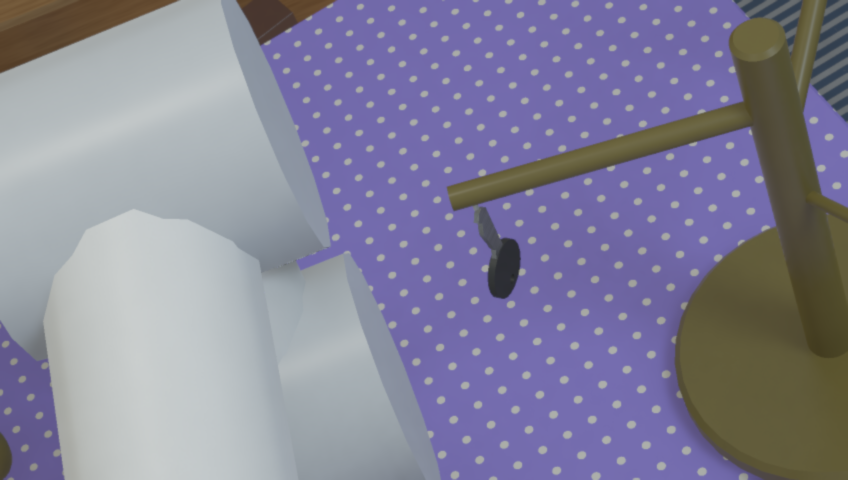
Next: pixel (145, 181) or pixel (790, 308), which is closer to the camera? pixel (145, 181)
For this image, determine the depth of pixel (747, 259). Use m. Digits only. 1.005
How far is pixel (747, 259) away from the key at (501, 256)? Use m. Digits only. 0.172
